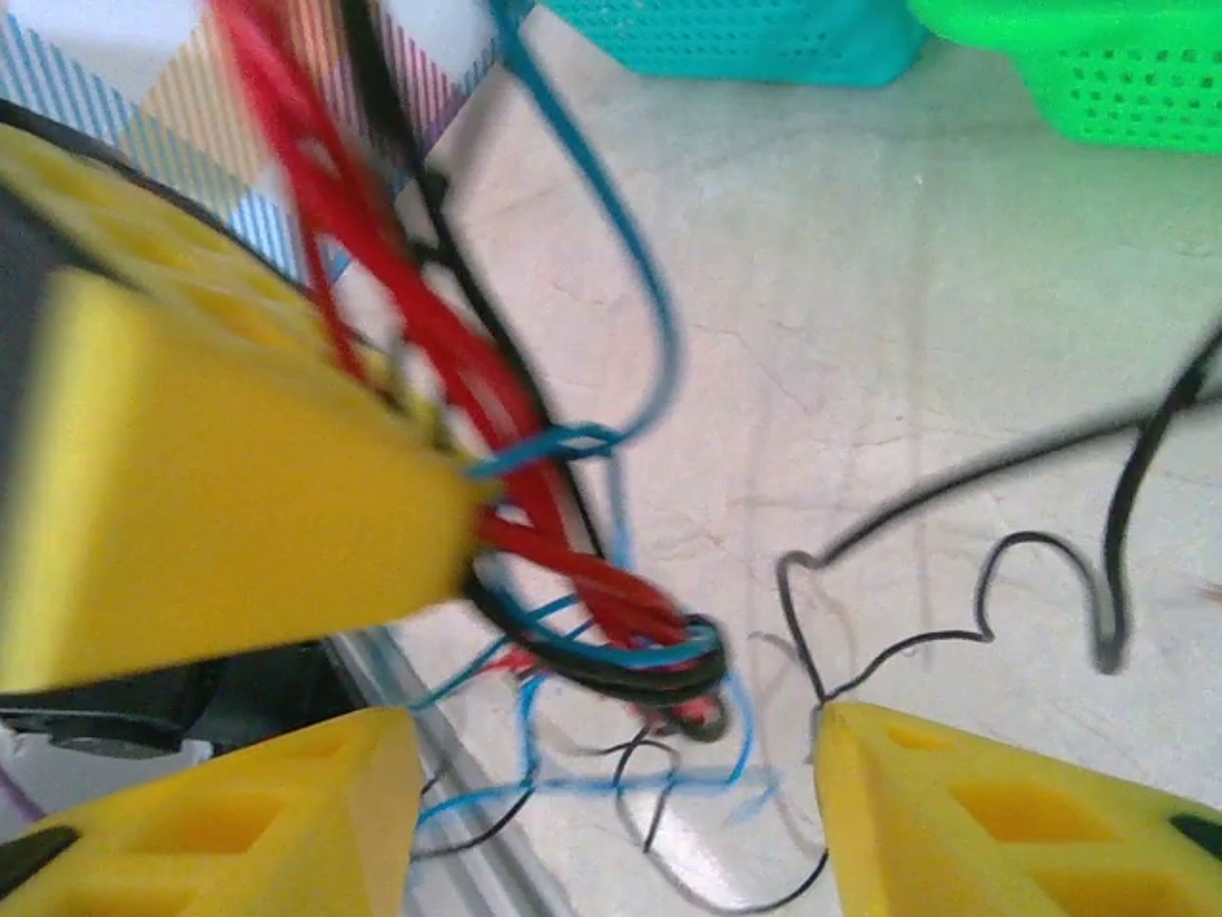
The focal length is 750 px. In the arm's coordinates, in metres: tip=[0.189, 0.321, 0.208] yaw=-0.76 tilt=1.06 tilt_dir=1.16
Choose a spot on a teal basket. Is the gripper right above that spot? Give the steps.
Teal basket: pixel (833, 42)
Going straight down, the gripper lands at: (936, 819)
Error right in the image ≈ 0.033 m, after correcting for the viewing angle (in raw pixels, the point is left of the landing spot)
Error up in the image ≈ 0.310 m
Image right, in the arm's axes = (cos(yaw), sin(yaw)) = (cos(-0.76), sin(-0.76)) = (0.725, -0.689)
Image up, in the arm's axes = (-sin(yaw), cos(yaw)) = (0.689, 0.725)
Move = error right × image right + error up × image up = 0.033 × (0.725, -0.689) + 0.310 × (0.689, 0.725) = (0.238, 0.202) m
New position = tip + move = (0.189, 0.321) + (0.238, 0.202) = (0.427, 0.523) m
Distance to move = √(0.238² + 0.202²) = 0.312 m
Lined up (within 0.02 m)? 0.312 ≥ 0.02, so no
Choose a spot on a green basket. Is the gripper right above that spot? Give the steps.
Green basket: pixel (1121, 71)
Going straight down, the gripper lands at: (936, 819)
Error right in the image ≈ 0.113 m
Error up in the image ≈ 0.208 m
Image right, in the arm's axes = (cos(yaw), sin(yaw)) = (cos(-0.76), sin(-0.76)) = (0.725, -0.689)
Image up, in the arm's axes = (-sin(yaw), cos(yaw)) = (0.689, 0.725)
Move = error right × image right + error up × image up = 0.113 × (0.725, -0.689) + 0.208 × (0.689, 0.725) = (0.225, 0.073) m
New position = tip + move = (0.189, 0.321) + (0.225, 0.073) = (0.414, 0.394) m
Distance to move = √(0.225² + 0.073²) = 0.237 m
Lined up (within 0.02 m)? 0.237 ≥ 0.02, so no
